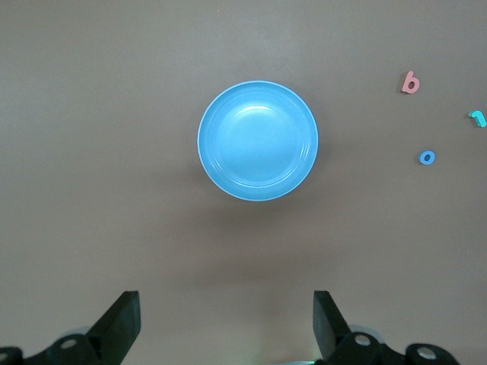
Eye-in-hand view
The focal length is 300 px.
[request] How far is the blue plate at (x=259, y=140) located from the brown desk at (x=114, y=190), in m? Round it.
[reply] That's roughly 0.28 meters.
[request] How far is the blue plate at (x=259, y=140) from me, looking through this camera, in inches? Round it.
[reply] I'd say 20 inches.
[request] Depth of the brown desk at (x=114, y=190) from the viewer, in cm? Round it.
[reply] I'd say 53 centimeters.
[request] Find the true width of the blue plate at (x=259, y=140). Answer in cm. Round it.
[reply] Around 20 centimeters across.
